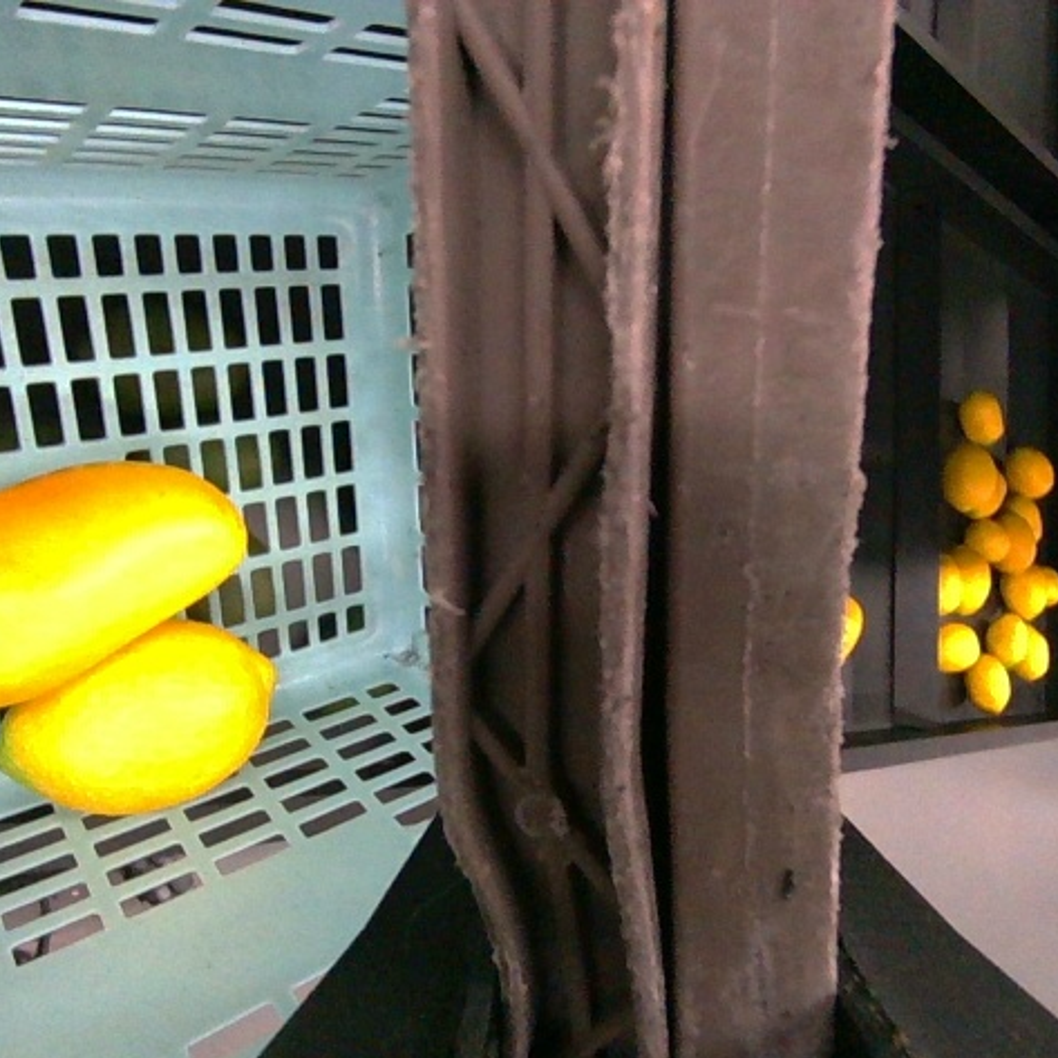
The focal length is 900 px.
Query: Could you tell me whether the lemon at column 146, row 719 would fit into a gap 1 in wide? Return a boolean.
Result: False
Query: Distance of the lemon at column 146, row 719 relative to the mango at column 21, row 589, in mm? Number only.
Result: 54
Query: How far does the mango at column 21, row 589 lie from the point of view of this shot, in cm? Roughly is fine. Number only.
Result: 24
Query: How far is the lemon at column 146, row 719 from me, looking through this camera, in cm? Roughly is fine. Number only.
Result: 27
